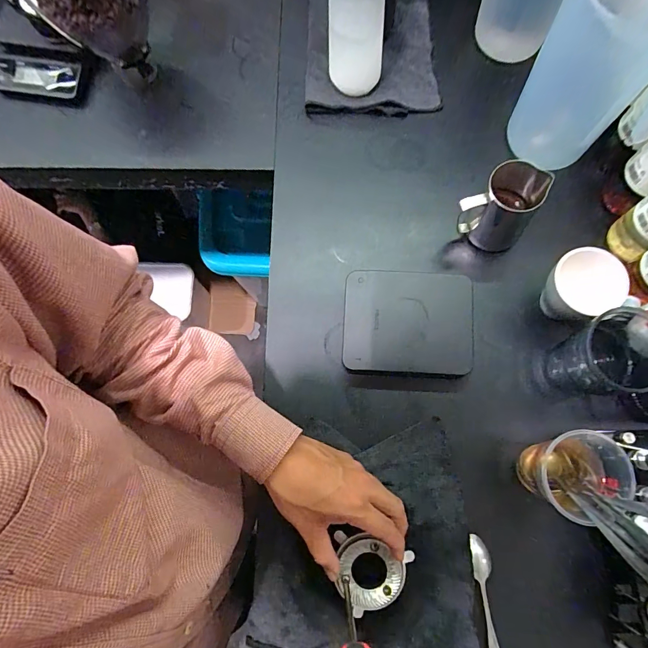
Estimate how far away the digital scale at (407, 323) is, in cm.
48.3
